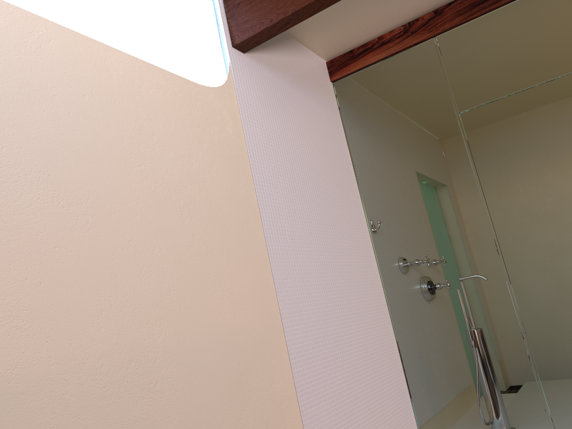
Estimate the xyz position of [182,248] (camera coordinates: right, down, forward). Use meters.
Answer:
(-0.34, 0.05, 1.63)

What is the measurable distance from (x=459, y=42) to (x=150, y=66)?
1.80 m

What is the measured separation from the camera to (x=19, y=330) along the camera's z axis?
1.13 m

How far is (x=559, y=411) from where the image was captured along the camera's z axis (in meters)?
2.36

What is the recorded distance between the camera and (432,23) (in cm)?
282

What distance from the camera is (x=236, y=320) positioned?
68.9 inches

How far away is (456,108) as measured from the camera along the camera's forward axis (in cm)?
441

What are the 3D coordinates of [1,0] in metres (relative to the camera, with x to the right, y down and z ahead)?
(-0.78, -0.64, 1.36)

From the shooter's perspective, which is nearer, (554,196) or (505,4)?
(554,196)

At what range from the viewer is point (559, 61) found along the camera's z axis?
8.04 feet

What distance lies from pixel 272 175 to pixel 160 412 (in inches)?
45.9

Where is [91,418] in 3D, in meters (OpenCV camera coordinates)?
(-0.48, 0.45, 1.22)

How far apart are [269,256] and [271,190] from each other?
1.07 ft

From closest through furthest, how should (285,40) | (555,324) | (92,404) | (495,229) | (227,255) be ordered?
(92,404) → (227,255) → (555,324) → (495,229) → (285,40)

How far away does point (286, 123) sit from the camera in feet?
8.14

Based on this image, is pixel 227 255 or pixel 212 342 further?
pixel 227 255

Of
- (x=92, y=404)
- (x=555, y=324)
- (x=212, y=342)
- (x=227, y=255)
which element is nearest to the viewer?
(x=92, y=404)

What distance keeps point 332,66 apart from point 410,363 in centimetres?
188

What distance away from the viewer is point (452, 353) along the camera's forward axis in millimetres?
2644

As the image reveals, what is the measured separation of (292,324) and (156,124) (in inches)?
36.9

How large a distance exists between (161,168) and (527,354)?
6.45 feet

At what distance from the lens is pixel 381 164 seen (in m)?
2.92

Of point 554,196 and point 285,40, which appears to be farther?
point 285,40
